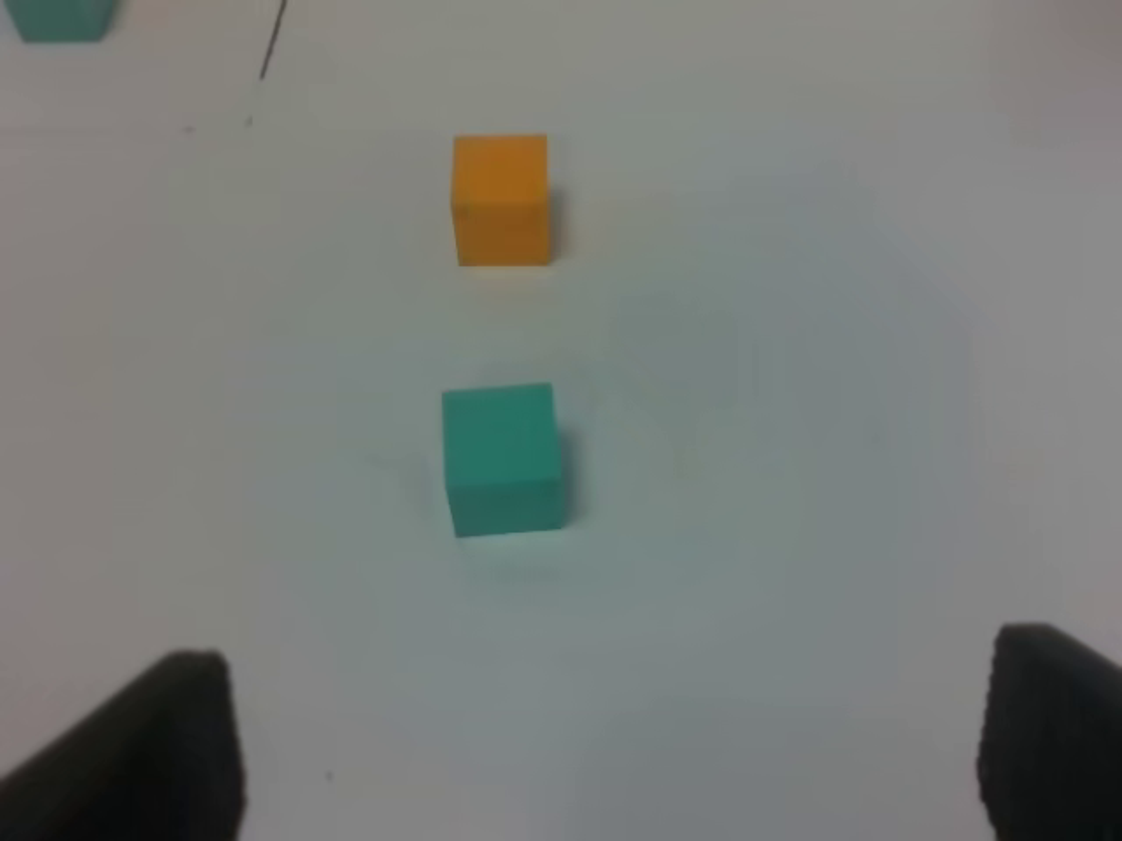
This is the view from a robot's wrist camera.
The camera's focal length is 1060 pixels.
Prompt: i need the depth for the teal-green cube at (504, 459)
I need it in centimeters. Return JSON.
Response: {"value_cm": 37.0}

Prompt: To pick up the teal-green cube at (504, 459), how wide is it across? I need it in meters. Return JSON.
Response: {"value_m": 0.041}

